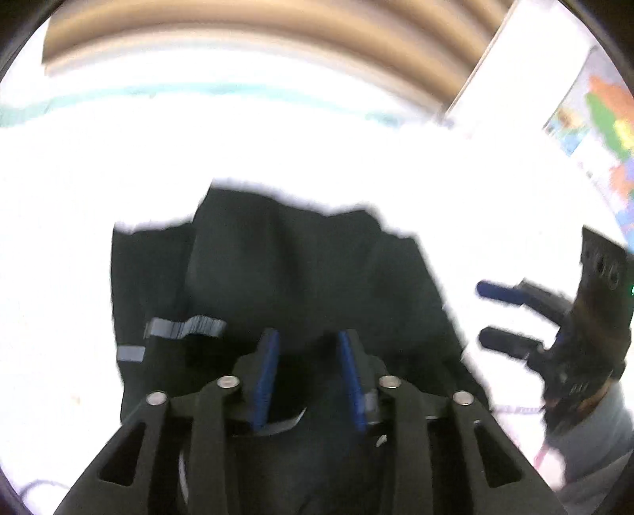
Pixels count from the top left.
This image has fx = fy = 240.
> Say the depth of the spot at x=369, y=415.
Around 6.8 centimeters.
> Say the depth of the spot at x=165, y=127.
Around 37.8 centimeters.
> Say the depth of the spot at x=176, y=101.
Around 41.1 centimeters.
